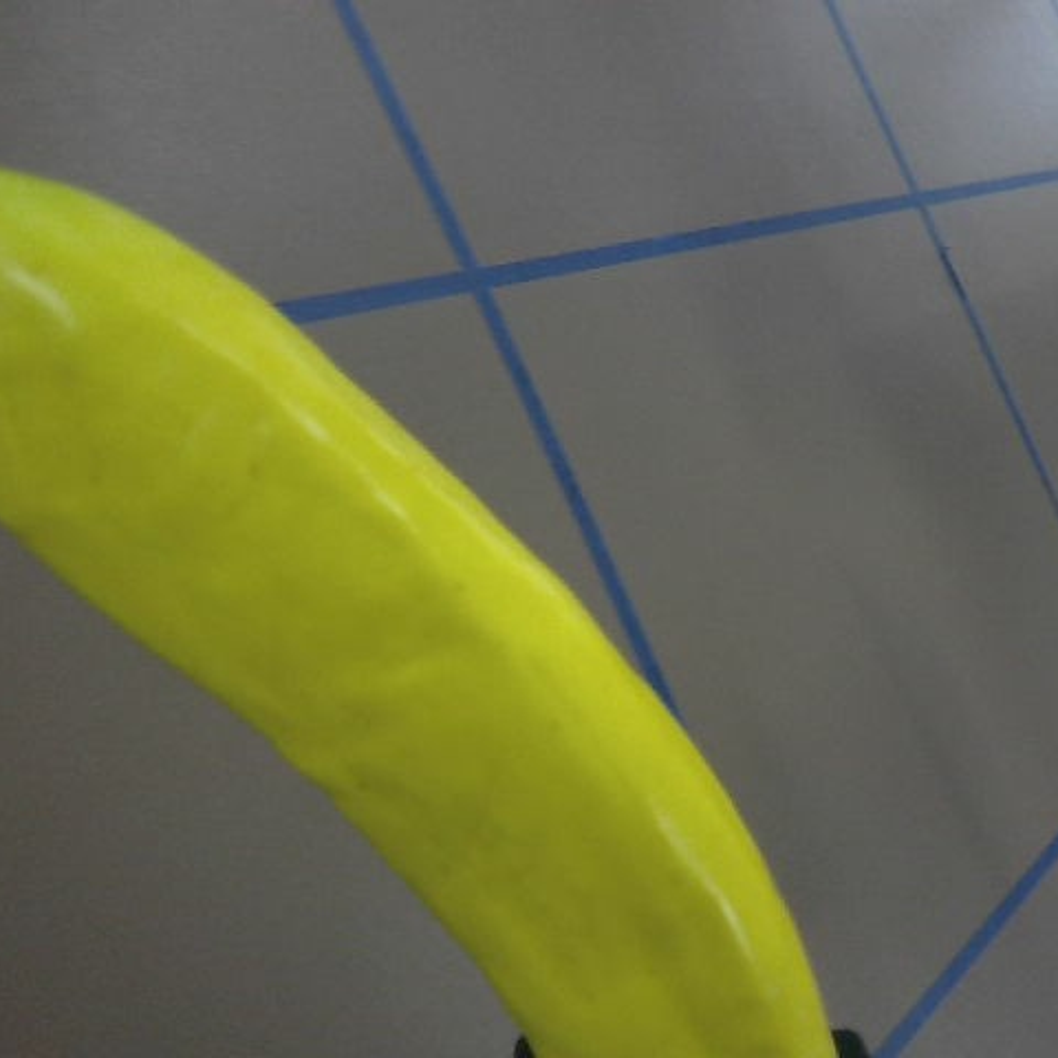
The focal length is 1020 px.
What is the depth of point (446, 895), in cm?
12.2
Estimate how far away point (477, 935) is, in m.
0.123
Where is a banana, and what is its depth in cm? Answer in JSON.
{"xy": [115, 395], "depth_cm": 10.3}
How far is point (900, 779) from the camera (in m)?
0.514
